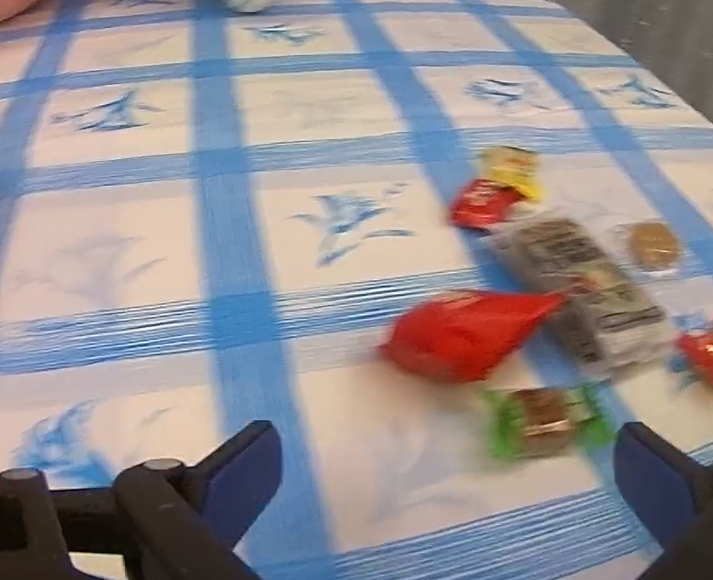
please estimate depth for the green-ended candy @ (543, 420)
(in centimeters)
about 20.3 cm

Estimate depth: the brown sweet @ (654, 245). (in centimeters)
about 28.4 cm

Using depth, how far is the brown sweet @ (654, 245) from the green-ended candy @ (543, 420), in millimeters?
about 130 mm

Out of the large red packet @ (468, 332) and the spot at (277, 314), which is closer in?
the large red packet @ (468, 332)

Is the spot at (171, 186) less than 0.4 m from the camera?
yes

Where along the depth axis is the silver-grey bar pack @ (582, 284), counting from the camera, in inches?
about 9.6 in

